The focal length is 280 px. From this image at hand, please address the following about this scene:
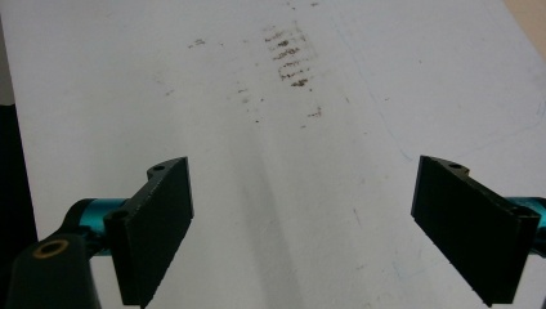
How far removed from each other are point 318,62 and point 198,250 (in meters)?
0.201

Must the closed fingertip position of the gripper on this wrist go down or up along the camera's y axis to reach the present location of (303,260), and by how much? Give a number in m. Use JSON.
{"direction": "down", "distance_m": 0.078}

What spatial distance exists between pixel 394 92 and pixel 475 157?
97 mm

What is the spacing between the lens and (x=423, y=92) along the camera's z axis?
275 mm

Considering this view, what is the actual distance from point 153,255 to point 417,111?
26.8cm

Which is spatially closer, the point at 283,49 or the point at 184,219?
the point at 184,219

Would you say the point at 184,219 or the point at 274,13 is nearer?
the point at 184,219

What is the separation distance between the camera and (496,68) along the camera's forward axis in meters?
0.291

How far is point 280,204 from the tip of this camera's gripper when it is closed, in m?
0.125

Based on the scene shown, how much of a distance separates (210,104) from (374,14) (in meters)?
0.198

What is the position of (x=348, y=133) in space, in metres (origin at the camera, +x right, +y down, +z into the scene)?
(0.069, -0.019, 0.255)

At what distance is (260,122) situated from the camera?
0.249 metres

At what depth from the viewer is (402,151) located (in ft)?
0.837

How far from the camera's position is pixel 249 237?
0.222 metres

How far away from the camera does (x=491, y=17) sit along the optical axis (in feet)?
1.018

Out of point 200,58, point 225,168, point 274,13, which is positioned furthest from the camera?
point 274,13

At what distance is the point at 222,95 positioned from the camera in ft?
0.830

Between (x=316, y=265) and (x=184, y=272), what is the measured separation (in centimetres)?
10.1

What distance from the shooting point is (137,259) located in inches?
2.51

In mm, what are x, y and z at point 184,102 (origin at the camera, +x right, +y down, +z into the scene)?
(-78, -46, 248)

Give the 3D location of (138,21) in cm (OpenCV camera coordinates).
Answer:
(-12.8, -12.7, 26.6)

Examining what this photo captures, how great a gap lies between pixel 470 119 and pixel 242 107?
22.2cm

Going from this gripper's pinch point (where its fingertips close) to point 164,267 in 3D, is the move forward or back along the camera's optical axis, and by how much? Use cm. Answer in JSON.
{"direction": "back", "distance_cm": 3.5}

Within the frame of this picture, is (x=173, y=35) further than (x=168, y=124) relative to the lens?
Yes

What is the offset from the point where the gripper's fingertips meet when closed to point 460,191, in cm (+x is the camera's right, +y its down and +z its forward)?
(4.5, 0.4, -3.3)

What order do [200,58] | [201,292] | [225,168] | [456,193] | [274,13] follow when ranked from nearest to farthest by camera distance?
[456,193] → [201,292] → [225,168] → [200,58] → [274,13]

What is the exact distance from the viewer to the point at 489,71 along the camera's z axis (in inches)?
11.41
